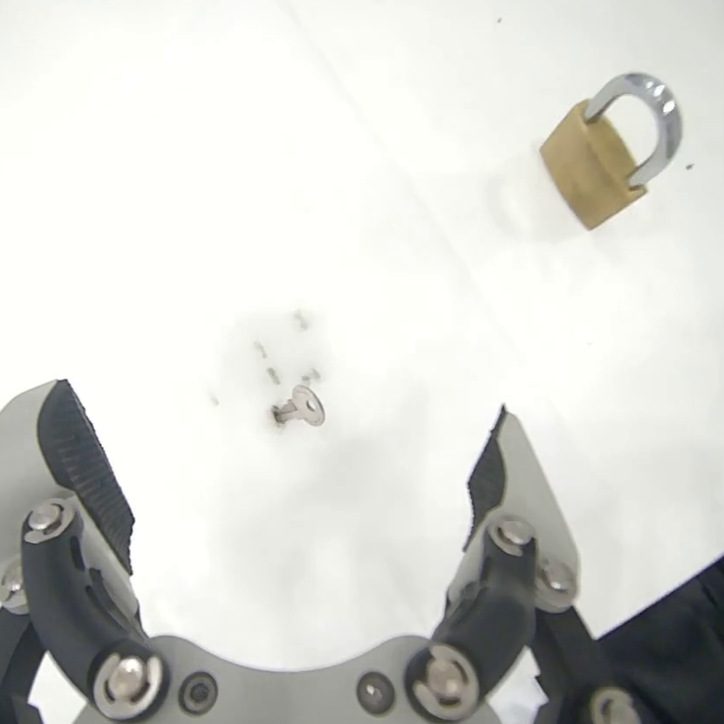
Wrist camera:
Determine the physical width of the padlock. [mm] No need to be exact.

39

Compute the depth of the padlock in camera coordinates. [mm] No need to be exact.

161

